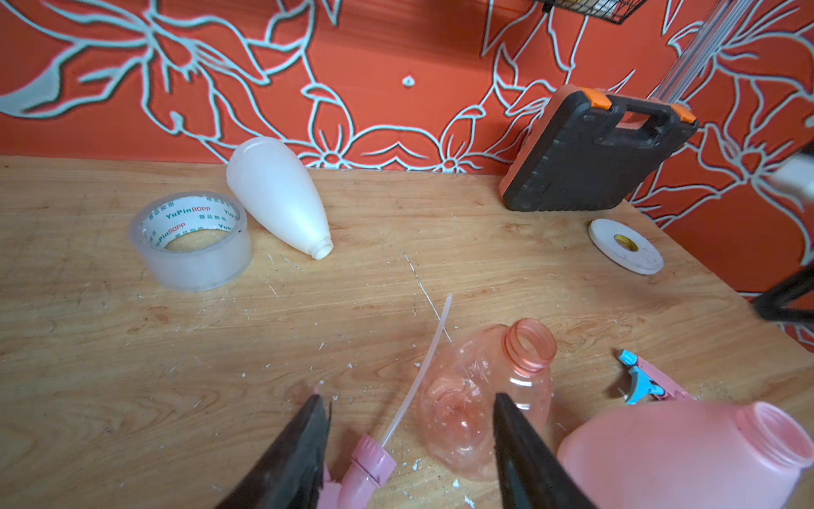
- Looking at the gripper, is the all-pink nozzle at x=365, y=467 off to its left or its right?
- left
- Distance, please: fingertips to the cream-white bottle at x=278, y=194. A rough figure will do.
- ~25 centimeters
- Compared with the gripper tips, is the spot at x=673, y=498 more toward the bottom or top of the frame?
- bottom
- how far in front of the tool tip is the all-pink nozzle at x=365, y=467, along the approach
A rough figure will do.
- ~4 centimeters
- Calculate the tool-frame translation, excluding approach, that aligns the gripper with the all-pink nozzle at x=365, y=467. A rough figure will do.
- 3 centimeters to the left / 12 centimeters down
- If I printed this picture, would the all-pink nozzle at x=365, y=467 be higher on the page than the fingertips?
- no
